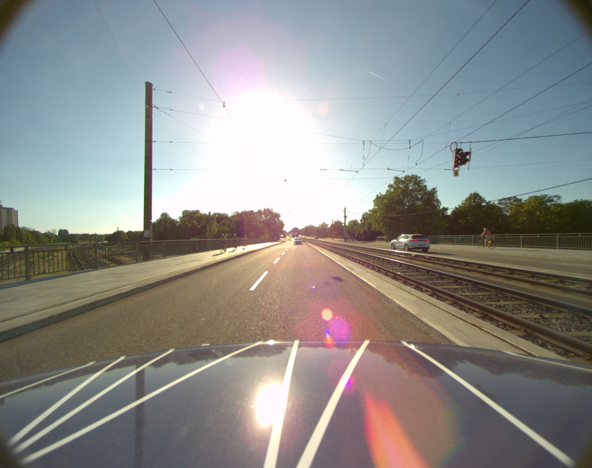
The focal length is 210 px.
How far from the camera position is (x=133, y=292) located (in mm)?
6046

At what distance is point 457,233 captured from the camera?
2030 inches

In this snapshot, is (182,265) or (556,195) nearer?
(182,265)

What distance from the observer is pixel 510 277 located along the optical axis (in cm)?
741

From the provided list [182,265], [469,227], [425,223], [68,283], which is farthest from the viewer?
[469,227]

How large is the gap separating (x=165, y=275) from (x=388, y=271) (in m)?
9.30

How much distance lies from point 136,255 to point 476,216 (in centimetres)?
6080

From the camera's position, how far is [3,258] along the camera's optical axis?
21.5 feet

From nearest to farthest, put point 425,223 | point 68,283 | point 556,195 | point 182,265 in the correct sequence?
point 68,283 → point 182,265 → point 425,223 → point 556,195

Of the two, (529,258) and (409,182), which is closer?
(529,258)

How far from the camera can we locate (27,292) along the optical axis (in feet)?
20.0

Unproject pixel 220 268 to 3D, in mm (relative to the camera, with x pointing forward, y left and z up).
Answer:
(11384, 4205, -1750)

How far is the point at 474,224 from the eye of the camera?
4692 cm

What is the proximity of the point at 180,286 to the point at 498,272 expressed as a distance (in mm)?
11992

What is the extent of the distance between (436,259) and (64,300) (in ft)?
49.8

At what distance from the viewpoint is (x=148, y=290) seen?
6.50m

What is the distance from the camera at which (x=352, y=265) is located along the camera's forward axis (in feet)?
31.6

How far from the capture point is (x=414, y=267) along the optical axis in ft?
31.1

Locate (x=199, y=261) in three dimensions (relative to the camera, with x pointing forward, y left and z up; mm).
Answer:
(13411, 6310, -1591)

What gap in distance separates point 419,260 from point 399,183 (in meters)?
36.3

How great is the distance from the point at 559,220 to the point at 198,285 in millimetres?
62713

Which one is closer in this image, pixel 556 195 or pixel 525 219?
pixel 525 219

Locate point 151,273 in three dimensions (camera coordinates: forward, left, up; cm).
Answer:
(913, 642, -161)
